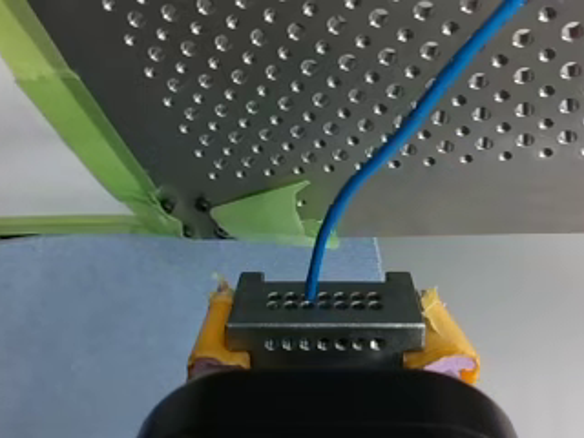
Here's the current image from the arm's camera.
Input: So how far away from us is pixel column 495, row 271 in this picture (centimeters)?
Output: about 50.4 centimeters
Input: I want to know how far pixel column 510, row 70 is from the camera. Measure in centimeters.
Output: about 25.6 centimeters
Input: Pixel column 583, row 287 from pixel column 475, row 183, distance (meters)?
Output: about 0.241 meters
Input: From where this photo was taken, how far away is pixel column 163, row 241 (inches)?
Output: about 18.6 inches
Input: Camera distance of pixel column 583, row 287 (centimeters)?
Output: about 48.3 centimeters
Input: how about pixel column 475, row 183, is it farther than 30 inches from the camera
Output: no
